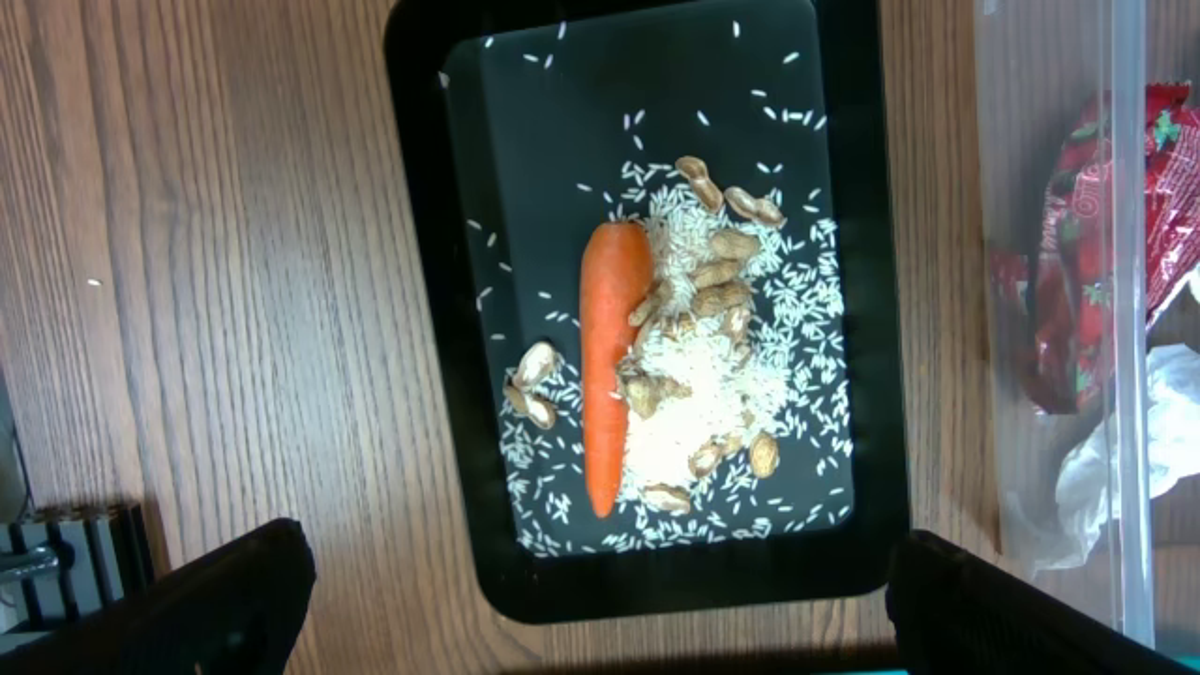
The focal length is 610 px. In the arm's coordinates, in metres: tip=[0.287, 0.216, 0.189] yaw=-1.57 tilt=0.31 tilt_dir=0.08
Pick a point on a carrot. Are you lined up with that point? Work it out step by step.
Carrot: pixel (619, 261)
Going straight down, the gripper lands at: (611, 362)
Error right in the picture: about 0.003 m
Error up in the picture: about 0.043 m
Picture right, in the arm's axes = (cos(yaw), sin(yaw)) = (cos(-1.57), sin(-1.57)) = (0.001, -1.000)
Picture up, in the arm's axes = (-sin(yaw), cos(yaw)) = (1.000, 0.001)
Move = error right * picture right + error up * picture up = 0.003 * (0.001, -1.000) + 0.043 * (1.000, 0.001) = (0.043, -0.003) m
Goal = tip + move = (0.287, 0.216) + (0.043, -0.003) = (0.330, 0.213) m
Length of the move = sqrt(0.043^2 + (-0.003)^2) = 0.043 m
Lined up (within 0.02 m)? 0.043 >= 0.02, so no
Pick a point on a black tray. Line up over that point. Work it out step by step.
Black tray: pixel (827, 563)
Going straight down, the gripper lands at: (611, 362)
Error right in the picture: about 0.105 m
Error up in the picture: about -0.102 m
Picture right, in the arm's axes = (cos(yaw), sin(yaw)) = (cos(-1.57), sin(-1.57)) = (0.001, -1.000)
Picture up, in the arm's axes = (-sin(yaw), cos(yaw)) = (1.000, 0.001)
Move = error right * picture right + error up * picture up = 0.105 * (0.001, -1.000) + (-0.102) * (1.000, 0.001) = (-0.102, -0.105) m
Goal = tip + move = (0.287, 0.216) + (-0.102, -0.105) = (0.185, 0.111) m
Length of the move = sqrt((-0.102)^2 + (-0.105)^2) = 0.146 m
Lined up before moving (within 0.02 m)? 0.146 >= 0.02, so no
